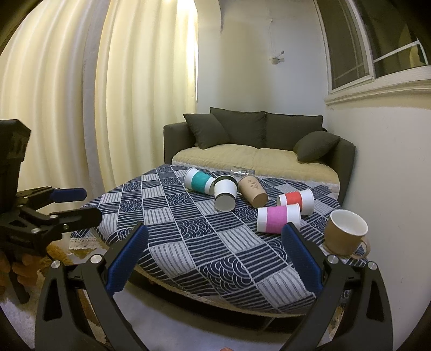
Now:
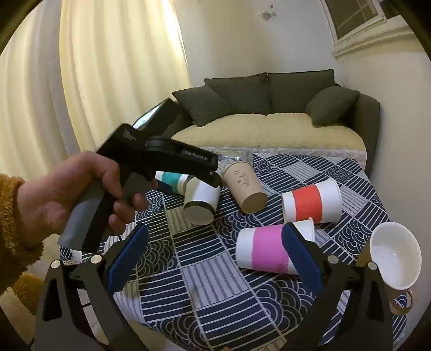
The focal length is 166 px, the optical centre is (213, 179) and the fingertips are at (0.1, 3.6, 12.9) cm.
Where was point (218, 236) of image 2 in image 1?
[237, 217]
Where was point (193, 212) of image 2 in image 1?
[221, 201]
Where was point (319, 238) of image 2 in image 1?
[300, 223]
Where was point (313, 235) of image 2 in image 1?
[299, 217]
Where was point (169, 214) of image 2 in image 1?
[198, 204]
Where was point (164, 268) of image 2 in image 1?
[204, 233]
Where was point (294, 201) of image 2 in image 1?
[286, 199]
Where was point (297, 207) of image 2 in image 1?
[288, 202]
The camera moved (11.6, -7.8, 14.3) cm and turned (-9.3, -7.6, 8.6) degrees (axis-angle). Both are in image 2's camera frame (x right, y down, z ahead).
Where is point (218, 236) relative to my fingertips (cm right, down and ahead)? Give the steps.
Same point in image 1: (237, 217)
Lens distortion: small
With the camera's turn undone = (237, 217) rotated by (9.3, 7.6, -8.6) degrees = (263, 185)
Shift in y = 185 - 236 = -51 px
Pixels from centre = 185 - 179 = 6 px
Depth = (focal length * move down - pixels from centre * move ahead) / shift = (166 * (-7.8) - 6 * 14.3) / (-51) = (-1294.8 - 85.8) / (-51) = -1380.6 / (-51) = 27.1 cm
Right of the camera ~ 0.7 cm
Down from the camera ~ 9.6 cm
From the fingertips = (right, down, depth) - fingertips = (0.7, 9.6, 27.1) - (0.1, 3.6, 12.9) = (0.6, 6.0, 14.2) cm
Between the fingers? no
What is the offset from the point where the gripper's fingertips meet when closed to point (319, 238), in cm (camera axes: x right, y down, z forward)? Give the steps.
Same point in image 1: (300, 223)
Lens distortion: too large to triangulate
Depth by eye ~ 20.8 cm
Right of the camera ~ 16.5 cm
Down from the camera ~ 9.2 cm
From the fingertips = (right, down, depth) - fingertips = (16.5, 9.2, 20.8) - (0.1, 3.6, 12.9) = (16.4, 5.6, 7.9) cm
Between the fingers? no
